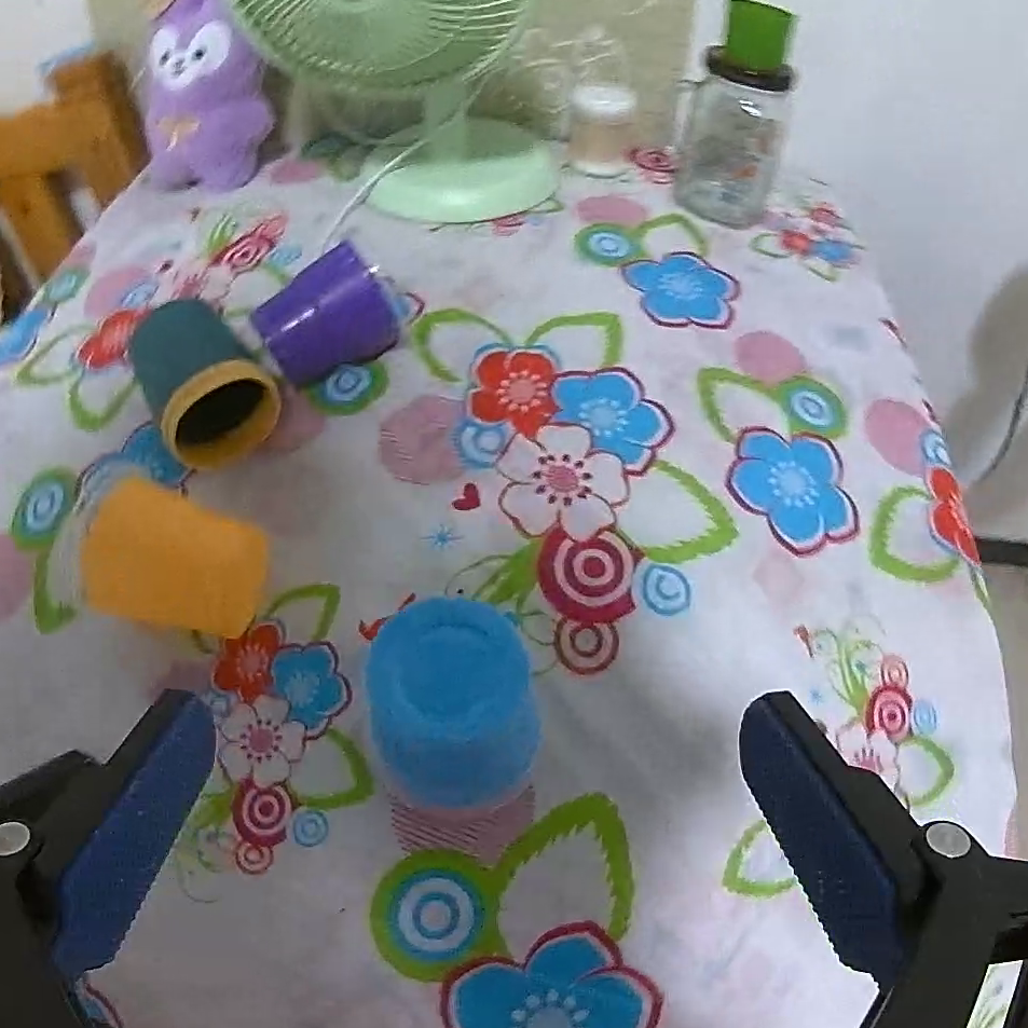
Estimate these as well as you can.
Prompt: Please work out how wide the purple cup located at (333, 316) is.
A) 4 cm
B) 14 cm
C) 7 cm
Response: C

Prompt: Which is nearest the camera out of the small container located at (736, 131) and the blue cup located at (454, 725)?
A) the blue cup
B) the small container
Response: A

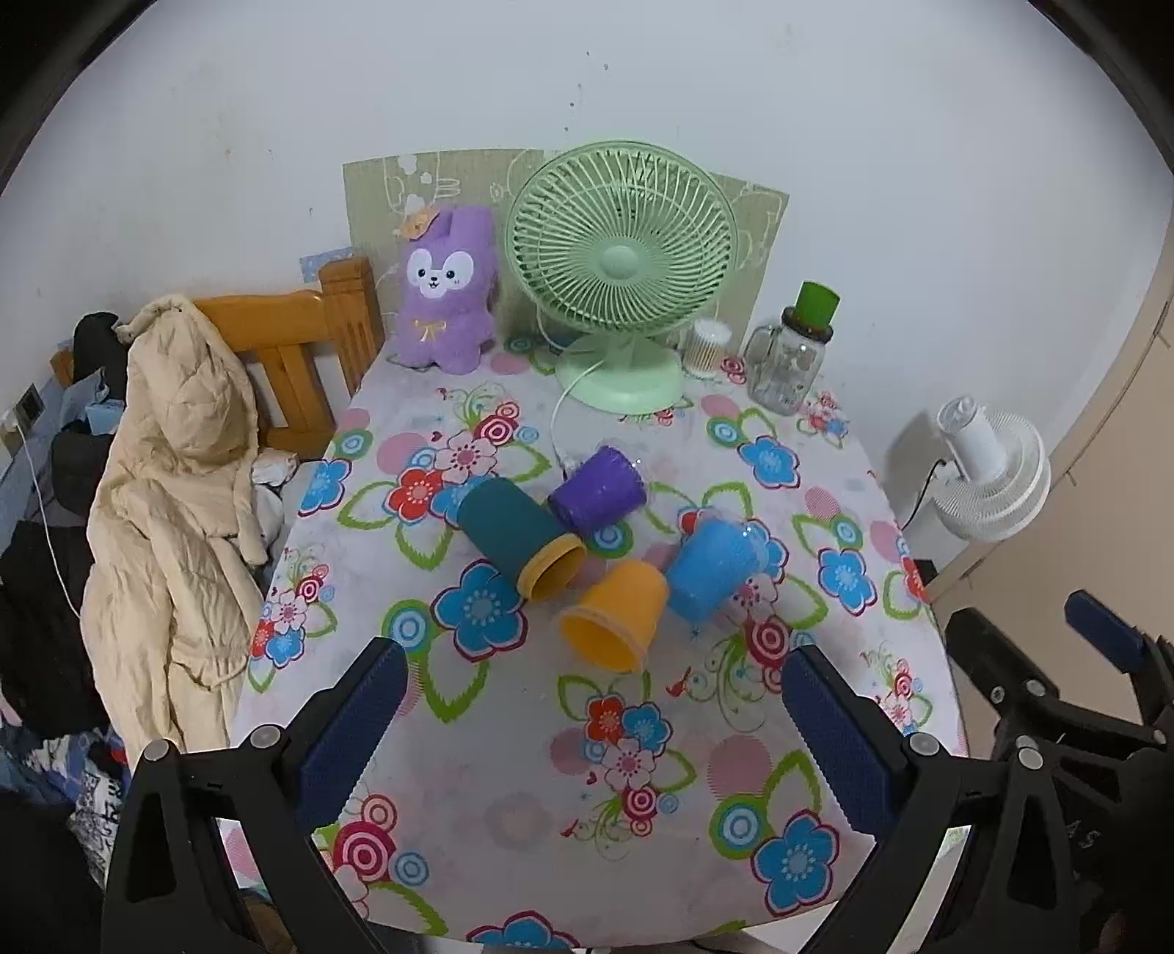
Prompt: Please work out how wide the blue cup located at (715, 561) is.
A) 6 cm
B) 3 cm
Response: A

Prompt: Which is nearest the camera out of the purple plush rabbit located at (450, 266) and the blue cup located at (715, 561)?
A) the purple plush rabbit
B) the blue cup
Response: B

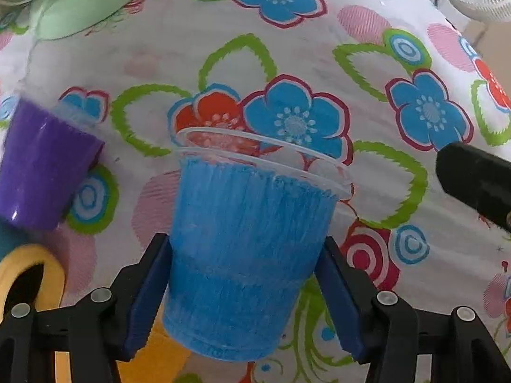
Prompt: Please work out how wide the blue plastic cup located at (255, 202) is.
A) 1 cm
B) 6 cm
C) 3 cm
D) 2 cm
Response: B

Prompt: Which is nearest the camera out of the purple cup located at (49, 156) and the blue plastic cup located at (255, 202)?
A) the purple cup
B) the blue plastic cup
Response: B

